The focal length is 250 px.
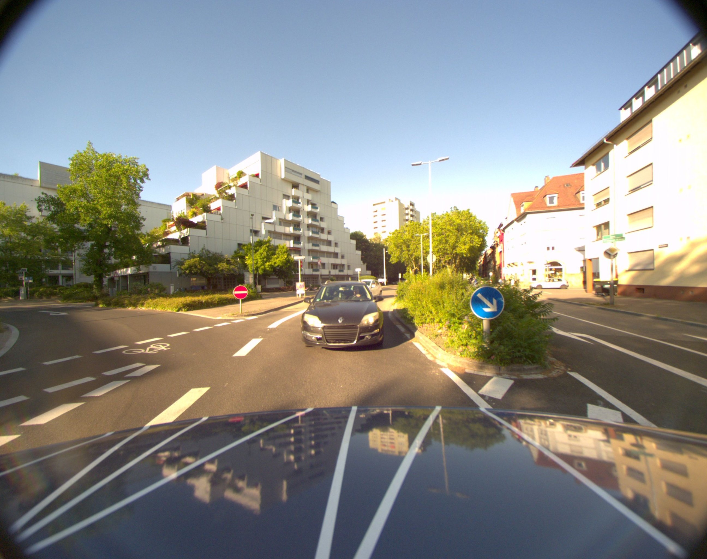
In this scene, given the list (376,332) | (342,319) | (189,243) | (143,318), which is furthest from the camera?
(189,243)

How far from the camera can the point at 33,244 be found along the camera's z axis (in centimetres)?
4067

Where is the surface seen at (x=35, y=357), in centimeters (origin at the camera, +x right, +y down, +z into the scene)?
(-760, 178, 591)

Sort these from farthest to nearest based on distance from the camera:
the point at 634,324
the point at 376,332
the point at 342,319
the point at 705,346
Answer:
the point at 634,324 > the point at 705,346 > the point at 342,319 > the point at 376,332

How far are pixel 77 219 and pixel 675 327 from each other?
43411 mm

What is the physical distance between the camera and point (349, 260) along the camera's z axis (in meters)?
66.5

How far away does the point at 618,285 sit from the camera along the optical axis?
19.0m

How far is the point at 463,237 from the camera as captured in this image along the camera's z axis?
43.6 meters

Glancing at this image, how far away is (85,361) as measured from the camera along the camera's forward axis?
17.8 ft

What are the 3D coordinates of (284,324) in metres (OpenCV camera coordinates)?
(-2.58, 1.55, 9.04)

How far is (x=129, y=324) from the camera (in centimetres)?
1021

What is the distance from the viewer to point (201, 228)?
38.8m

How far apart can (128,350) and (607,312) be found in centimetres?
1950

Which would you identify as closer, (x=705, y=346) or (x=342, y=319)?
(x=342, y=319)

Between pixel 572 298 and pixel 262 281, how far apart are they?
43494 mm

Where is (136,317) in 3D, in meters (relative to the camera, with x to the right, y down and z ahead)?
(-10.70, 1.71, 12.14)

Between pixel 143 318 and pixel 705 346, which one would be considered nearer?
pixel 705 346

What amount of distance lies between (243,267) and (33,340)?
29.9 meters

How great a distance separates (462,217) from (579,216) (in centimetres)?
1575

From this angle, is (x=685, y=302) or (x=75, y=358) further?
(x=685, y=302)

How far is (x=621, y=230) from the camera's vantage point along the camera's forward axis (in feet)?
60.8

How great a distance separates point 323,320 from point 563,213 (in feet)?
151

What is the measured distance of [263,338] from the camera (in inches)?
281
